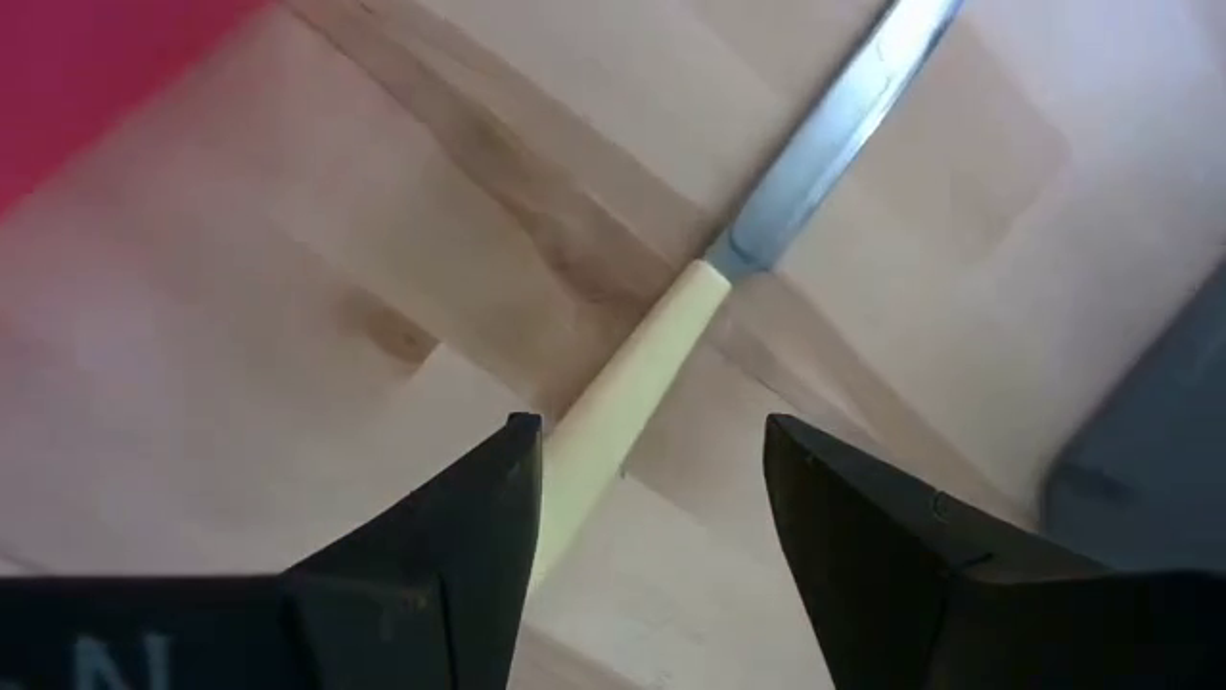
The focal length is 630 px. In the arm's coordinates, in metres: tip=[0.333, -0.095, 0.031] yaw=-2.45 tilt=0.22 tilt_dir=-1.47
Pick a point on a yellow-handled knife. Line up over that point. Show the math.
Yellow-handled knife: at (633, 384)
Going straight down, the gripper lands at: (637, 397)
Offset right in the image ≈ -0.002 m
Offset up in the image ≈ 0.003 m
Image right, in the arm's axes = (cos(yaw), sin(yaw)) = (cos(-2.45), sin(-2.45)) = (-0.770, -0.638)
Image up, in the arm's axes = (-sin(yaw), cos(yaw)) = (0.638, -0.770)
Move = offset right × image right + offset up × image up = -0.002 × (-0.770, -0.638) + 0.003 × (0.638, -0.770) = (0.003, -0.001) m
Target = tip + move = (0.333, -0.095) + (0.003, -0.001) = (0.336, -0.096) m
Length of the move = √(0.003² + (-0.001)²) = 0.003 m
Lined up before moving (within 0.02 m)? 0.003 < 0.02, so yes
